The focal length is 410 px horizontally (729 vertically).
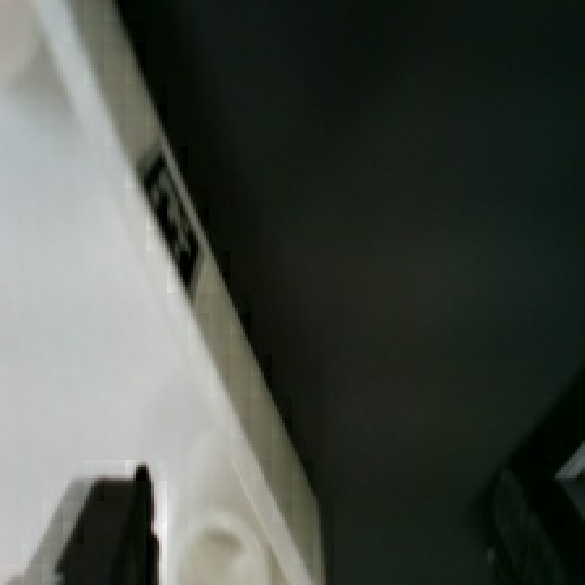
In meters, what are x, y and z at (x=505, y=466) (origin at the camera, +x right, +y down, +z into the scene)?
(0.083, 0.040, 0.164)

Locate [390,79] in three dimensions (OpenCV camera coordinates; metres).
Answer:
(0.029, -0.037, 0.130)

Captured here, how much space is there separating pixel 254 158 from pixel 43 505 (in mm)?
108

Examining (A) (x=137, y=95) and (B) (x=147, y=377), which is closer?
(A) (x=137, y=95)

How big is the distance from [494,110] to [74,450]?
15.9 cm

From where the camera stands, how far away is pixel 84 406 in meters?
0.146

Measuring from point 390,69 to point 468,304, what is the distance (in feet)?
0.184

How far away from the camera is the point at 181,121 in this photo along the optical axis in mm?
128

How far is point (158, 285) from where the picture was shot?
108 mm

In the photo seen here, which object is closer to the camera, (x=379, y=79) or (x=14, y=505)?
(x=379, y=79)

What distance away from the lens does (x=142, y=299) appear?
0.139 metres

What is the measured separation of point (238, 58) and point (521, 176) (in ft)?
0.314

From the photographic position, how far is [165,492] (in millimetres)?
155

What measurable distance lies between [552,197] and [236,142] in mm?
108

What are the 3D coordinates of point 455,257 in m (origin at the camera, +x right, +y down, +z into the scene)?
(0.055, -0.006, 0.144)

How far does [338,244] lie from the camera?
140mm

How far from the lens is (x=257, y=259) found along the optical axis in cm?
13.9

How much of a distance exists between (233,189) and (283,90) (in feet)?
0.078

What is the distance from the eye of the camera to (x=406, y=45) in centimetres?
12.8

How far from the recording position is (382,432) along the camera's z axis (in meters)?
0.157
